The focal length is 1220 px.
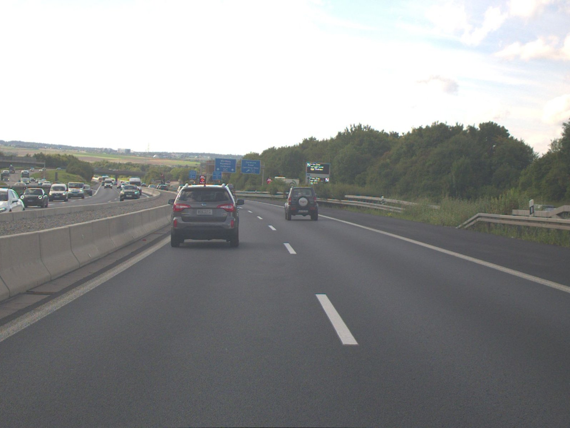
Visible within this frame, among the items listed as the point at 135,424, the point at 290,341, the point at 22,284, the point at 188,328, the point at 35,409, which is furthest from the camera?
the point at 22,284

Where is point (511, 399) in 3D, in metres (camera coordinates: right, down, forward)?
(1.69, 1.38, 9.15)

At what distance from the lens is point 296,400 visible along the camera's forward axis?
8939 millimetres

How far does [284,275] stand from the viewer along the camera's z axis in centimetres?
2213

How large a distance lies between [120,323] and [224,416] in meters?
5.74

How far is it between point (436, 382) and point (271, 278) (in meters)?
11.5

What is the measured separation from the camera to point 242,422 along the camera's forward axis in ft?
26.7

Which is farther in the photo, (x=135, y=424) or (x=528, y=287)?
(x=528, y=287)

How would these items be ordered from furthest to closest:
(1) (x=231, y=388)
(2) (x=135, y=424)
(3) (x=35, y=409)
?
1. (1) (x=231, y=388)
2. (3) (x=35, y=409)
3. (2) (x=135, y=424)

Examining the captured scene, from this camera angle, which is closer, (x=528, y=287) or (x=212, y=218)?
(x=528, y=287)

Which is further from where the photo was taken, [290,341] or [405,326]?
[405,326]

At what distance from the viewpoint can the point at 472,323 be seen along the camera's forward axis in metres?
14.3

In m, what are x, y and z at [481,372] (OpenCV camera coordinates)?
(1.66, 1.33, 10.36)

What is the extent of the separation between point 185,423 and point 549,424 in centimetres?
244

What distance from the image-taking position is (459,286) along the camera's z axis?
770 inches

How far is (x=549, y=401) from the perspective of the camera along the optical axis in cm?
901

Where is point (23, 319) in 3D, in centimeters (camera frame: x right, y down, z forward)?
(-307, 122, 1428)

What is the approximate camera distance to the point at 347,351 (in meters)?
11.7

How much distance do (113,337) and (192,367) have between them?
230 centimetres

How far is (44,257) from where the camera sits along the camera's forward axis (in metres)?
20.3

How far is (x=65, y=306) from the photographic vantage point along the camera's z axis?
632 inches

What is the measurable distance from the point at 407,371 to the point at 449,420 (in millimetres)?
2120

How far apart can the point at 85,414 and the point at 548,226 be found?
103 ft
